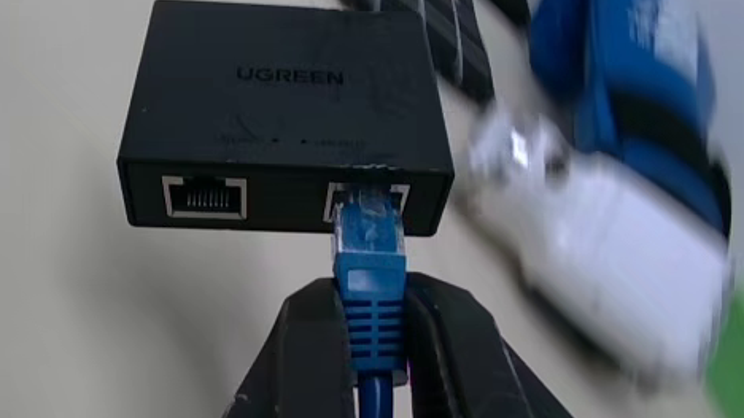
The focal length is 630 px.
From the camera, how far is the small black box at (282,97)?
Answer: 11 cm
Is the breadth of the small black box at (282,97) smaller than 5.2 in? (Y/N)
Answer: Y
